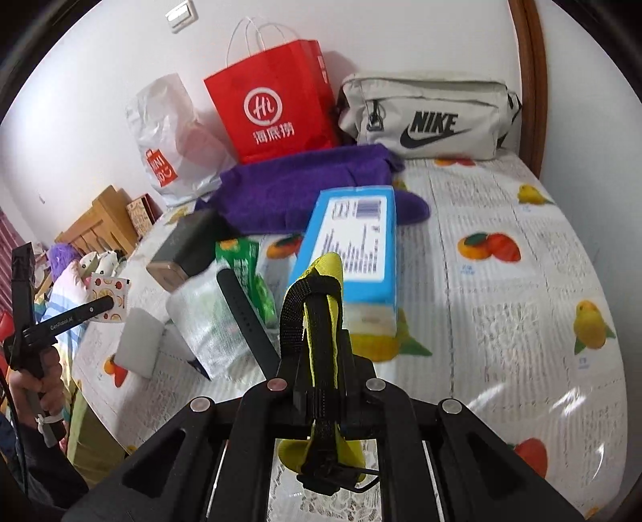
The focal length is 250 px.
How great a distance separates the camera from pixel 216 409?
68 millimetres

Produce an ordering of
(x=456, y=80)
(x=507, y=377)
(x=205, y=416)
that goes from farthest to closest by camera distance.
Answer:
(x=456, y=80) > (x=507, y=377) > (x=205, y=416)

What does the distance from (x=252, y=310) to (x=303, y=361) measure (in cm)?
15.3

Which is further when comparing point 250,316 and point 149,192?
point 149,192

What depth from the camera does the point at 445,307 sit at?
0.217 m

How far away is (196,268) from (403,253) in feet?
0.891

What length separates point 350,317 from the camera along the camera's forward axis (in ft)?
0.658

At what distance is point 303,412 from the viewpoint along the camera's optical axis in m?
0.072

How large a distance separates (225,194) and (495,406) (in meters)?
0.543

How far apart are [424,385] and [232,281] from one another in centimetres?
20.5

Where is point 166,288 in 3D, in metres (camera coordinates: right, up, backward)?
(-0.248, -0.023, -0.324)

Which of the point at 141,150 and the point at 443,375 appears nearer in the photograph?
the point at 443,375

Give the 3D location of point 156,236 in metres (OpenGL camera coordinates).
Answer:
(-0.413, 0.088, -0.492)

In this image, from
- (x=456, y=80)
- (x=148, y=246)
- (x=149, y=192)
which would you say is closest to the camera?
(x=456, y=80)

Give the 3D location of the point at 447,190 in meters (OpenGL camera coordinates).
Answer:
(0.188, 0.129, -0.338)

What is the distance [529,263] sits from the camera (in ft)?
0.710

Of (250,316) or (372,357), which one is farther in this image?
(250,316)

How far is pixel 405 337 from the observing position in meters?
0.210

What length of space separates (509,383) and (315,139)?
50.3 cm

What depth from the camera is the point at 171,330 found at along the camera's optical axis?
28.1cm

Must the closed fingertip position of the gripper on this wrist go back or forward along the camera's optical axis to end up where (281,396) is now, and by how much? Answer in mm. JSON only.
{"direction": "back", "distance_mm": 55}

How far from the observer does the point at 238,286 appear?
240mm

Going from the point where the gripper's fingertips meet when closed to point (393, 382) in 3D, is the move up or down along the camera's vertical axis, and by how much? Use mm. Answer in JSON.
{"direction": "down", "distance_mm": 54}

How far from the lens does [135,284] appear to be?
38.2 centimetres

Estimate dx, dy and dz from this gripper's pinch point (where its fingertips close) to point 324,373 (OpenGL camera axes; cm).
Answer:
(-0.2, 0.0, 4.4)

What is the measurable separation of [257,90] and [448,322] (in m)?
0.505

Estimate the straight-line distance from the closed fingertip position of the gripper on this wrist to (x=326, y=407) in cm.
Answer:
5.3
